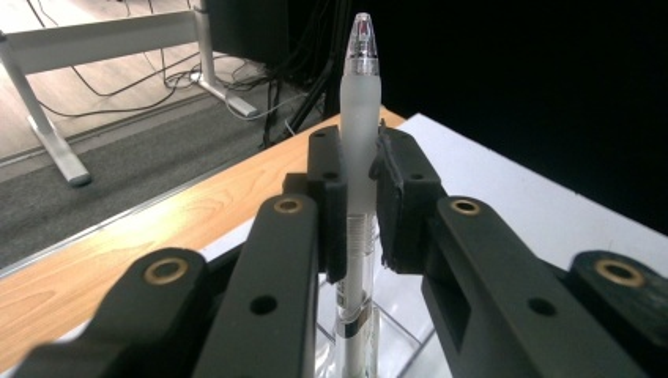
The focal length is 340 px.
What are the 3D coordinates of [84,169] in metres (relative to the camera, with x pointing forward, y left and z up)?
(1.186, 0.873, 0.070)

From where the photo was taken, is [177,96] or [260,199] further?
[177,96]

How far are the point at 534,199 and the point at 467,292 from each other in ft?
1.434

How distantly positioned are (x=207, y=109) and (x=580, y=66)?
1476mm

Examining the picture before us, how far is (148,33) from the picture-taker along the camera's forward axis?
56.13 inches

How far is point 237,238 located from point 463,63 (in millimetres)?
850

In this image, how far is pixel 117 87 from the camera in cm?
167.3

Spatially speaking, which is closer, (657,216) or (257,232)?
(257,232)

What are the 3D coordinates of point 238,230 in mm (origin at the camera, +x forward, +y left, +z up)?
(336, 94, -41)

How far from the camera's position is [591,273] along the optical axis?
0.064m

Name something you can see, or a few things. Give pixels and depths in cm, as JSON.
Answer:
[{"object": "frosted pen", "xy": [358, 118], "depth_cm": 9.6}]

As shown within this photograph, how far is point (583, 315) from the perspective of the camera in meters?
0.053

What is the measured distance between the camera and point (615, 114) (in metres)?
0.724

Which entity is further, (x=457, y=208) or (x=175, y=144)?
(x=175, y=144)

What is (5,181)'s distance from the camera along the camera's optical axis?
115.2cm

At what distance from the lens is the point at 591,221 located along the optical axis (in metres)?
0.419

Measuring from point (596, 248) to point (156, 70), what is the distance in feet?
6.845

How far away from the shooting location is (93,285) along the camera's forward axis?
0.972 feet
